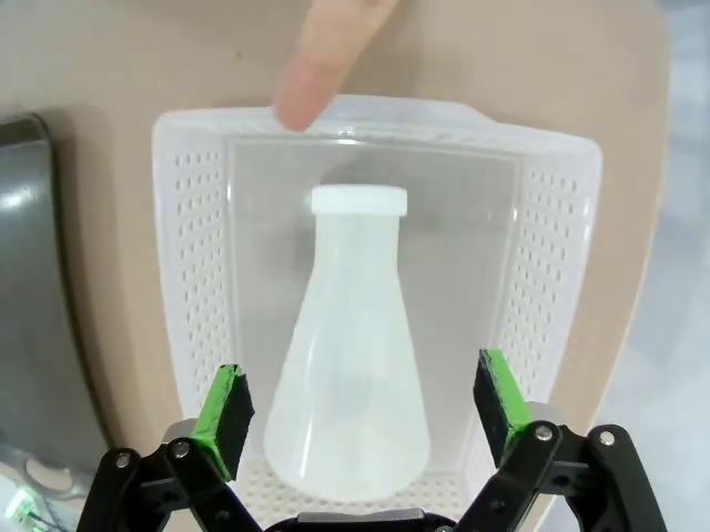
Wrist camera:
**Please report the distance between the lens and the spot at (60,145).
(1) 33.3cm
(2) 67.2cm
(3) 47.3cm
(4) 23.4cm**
4

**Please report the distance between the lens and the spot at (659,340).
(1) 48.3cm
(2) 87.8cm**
2

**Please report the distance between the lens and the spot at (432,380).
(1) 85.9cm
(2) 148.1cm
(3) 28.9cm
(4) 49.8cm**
3

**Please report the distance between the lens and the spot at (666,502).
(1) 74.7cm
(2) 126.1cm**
1

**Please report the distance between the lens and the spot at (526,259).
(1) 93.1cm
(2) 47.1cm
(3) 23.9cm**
3

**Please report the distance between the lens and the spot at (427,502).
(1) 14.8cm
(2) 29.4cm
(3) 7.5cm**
2

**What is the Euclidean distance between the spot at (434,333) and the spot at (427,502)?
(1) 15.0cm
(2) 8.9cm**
1

